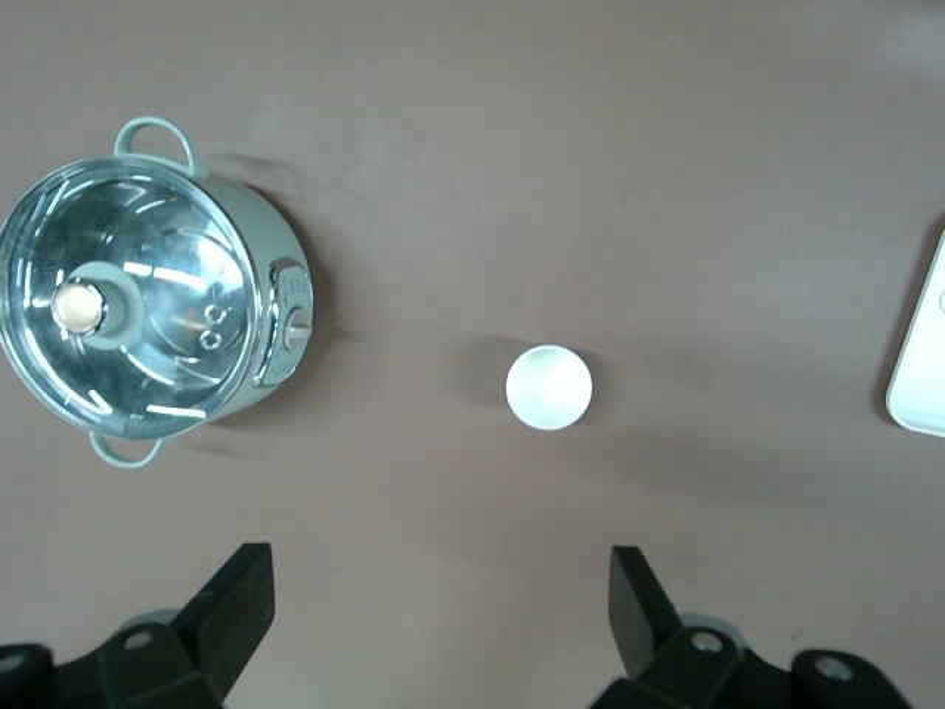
As viewed from the wrist camera, by how much is the pot seen at column 141, row 296 above or below the gripper's line?
8.8 cm up.
How far forward until the jaws are level with the pot seen at column 141, row 296?
30.3 cm.
How far left/right must the TCP travel to sit in line with the pot seen at column 141, row 296?
26.1 cm to the left.
